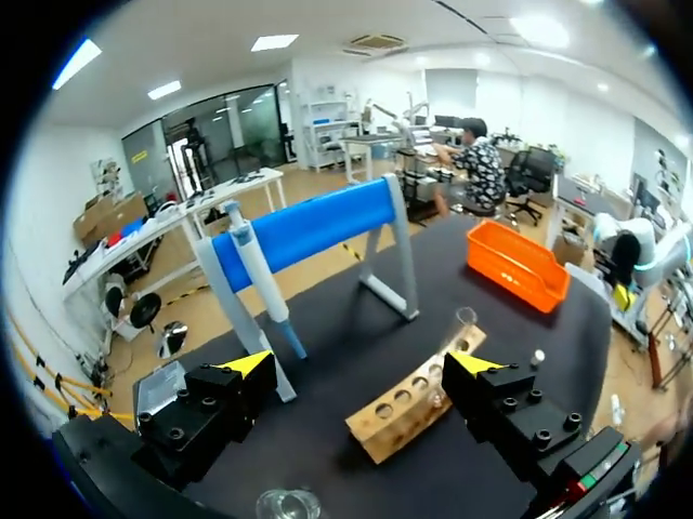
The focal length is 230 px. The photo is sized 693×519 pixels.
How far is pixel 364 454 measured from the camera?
259 millimetres

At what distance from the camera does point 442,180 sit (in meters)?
2.46

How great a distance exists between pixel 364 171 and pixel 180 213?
3.31 m

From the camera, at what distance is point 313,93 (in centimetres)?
347.5

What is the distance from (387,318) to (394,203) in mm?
234

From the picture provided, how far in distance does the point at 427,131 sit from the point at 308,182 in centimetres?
234.8

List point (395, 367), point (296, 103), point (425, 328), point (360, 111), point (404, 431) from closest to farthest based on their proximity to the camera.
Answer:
point (404, 431) < point (395, 367) < point (425, 328) < point (296, 103) < point (360, 111)

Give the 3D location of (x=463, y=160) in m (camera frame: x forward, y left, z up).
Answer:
(1.549, -0.846, 0.884)

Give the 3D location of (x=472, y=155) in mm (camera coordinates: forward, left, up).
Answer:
(1486, -902, 914)

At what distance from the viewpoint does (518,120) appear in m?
3.10

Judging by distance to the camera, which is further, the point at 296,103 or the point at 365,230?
the point at 296,103

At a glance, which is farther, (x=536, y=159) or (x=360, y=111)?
(x=360, y=111)

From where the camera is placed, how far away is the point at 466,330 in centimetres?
20.2

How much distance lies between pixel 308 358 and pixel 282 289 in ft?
4.53

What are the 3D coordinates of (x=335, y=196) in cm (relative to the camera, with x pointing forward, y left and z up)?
(29.1, 3.0, 9.8)

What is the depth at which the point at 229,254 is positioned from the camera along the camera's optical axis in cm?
23.3

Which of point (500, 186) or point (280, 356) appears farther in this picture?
point (500, 186)

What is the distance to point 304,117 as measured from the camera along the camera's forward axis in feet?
12.29

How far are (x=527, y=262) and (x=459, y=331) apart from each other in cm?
49.6

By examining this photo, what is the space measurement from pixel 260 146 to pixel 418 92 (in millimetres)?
4334

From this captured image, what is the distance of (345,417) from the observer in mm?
308

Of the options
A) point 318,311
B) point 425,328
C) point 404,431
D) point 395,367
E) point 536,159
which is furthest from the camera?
point 536,159

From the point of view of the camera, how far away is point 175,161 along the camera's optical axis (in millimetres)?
3531
